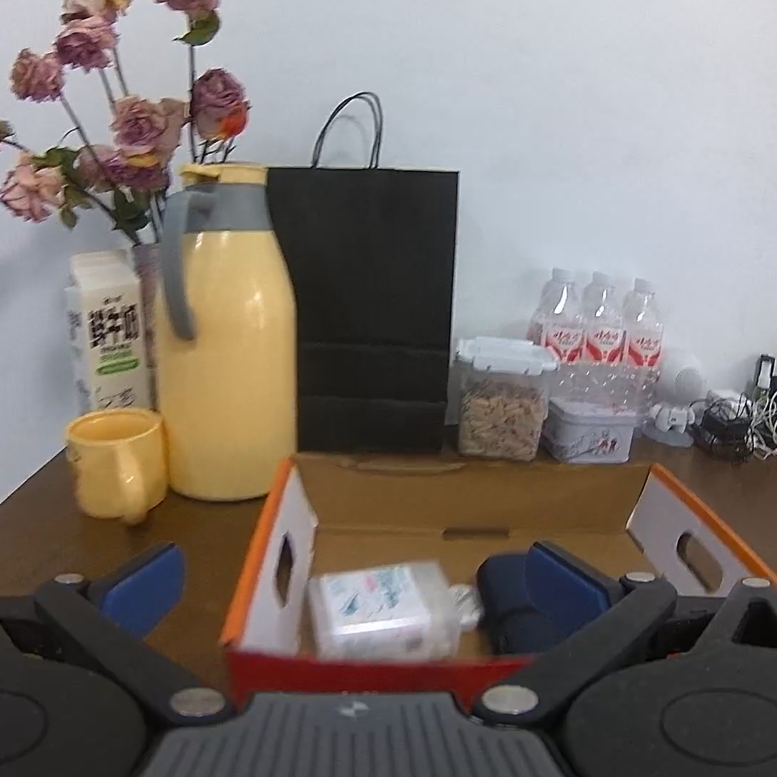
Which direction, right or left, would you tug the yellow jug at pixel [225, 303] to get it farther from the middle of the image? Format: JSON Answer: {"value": "left"}
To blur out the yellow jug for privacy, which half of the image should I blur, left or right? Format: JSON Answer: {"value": "left"}
